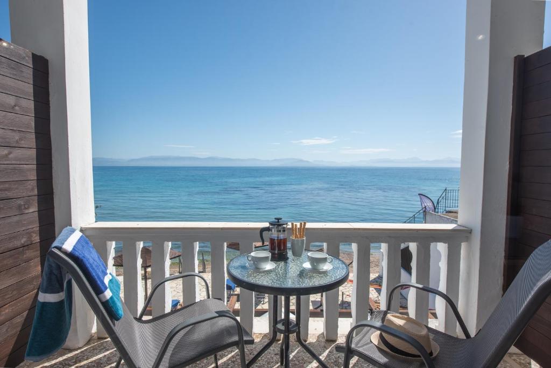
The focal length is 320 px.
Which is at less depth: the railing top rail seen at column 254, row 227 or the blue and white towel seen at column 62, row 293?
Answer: blue and white towel
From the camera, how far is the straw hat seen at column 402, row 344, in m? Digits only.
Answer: 1.34
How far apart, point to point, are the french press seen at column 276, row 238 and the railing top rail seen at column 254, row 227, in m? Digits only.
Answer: 0.34
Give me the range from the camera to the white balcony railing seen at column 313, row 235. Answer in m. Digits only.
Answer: 1.97
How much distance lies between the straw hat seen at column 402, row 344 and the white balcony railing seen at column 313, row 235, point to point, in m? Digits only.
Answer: 0.78
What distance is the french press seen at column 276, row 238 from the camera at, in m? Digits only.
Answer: 1.67
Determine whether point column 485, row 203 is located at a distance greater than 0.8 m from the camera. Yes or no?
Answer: yes
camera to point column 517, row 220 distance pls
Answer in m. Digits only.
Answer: 1.85
